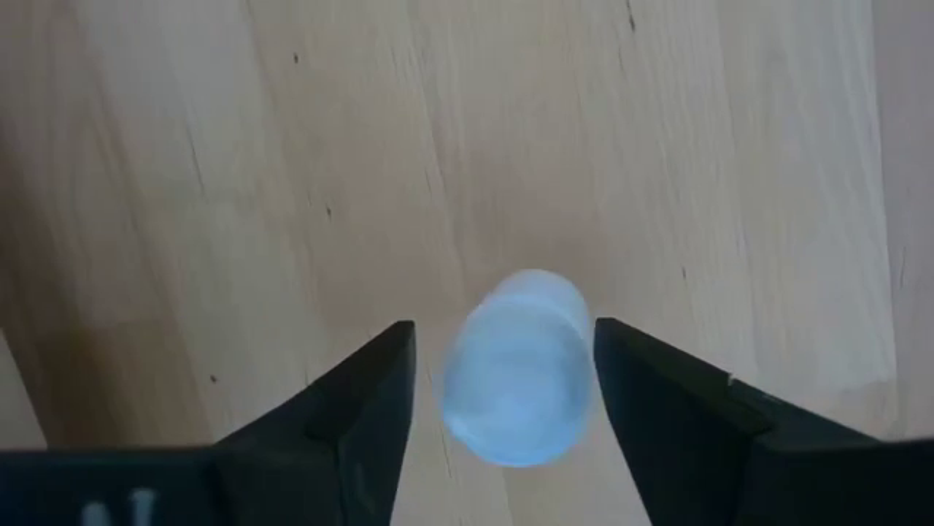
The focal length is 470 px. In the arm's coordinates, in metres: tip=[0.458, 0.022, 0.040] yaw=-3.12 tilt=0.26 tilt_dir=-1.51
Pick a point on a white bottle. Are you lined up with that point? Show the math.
White bottle: pixel (520, 363)
Spot straight below the gripper: (510, 342)
Gap right in the picture ≈ 0.000 m
Gap up in the picture ≈ 0.002 m
Picture right, in the arm's axes = (cos(yaw), sin(yaw)) = (cos(-3.12), sin(-3.12)) = (-1.000, -0.022)
Picture up, in the arm's axes = (-sin(yaw), cos(yaw)) = (0.022, -1.000)
Move = gap right × picture right + gap up × picture up = 0.000 × (-1.000, -0.022) + 0.002 × (0.022, -1.000) = (0.000, -0.002) m
Goal = tip + move = (0.458, 0.022) + (0.000, -0.002) = (0.458, 0.020) m
Length of the move = √(0.000² + (-0.002)²) = 0.002 m
Lined up (within 0.02 m)? 0.002 < 0.02, so yes
